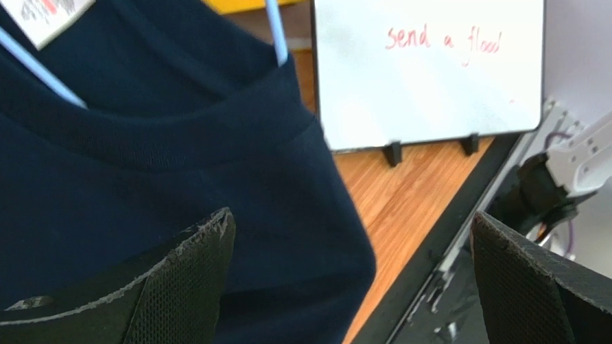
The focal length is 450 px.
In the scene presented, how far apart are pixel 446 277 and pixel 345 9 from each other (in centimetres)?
37.4

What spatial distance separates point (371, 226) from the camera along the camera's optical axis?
1.916 feet

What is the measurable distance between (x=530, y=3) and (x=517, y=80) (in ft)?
0.41

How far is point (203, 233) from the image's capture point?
0.13m

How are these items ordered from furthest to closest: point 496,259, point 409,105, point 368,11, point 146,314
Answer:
point 409,105 → point 368,11 → point 496,259 → point 146,314

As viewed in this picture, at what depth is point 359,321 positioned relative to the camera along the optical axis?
0.52 m

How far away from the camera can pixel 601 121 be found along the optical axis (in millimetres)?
456

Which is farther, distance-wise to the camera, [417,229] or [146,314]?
[417,229]

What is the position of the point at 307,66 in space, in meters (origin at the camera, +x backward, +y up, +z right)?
(-0.684, 0.162, 0.003)

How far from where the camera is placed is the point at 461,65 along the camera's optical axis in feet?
2.12

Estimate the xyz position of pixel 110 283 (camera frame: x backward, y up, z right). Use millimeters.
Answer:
(-93, -22, -39)

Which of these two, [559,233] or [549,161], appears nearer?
[549,161]

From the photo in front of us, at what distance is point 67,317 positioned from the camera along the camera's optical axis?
2.75 inches

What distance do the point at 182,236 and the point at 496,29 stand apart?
2.211ft

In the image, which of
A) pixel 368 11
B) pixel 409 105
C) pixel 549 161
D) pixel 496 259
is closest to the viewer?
pixel 496 259

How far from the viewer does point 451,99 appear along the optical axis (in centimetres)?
64.7

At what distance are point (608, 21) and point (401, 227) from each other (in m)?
0.49

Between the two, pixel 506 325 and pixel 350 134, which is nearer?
pixel 506 325

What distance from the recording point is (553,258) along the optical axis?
9.9 cm

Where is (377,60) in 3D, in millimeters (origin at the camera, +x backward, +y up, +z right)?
(-593, 150, 98)

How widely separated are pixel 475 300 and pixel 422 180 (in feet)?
0.59

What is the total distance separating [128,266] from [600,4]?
0.82 metres

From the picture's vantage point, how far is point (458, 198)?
0.65 metres
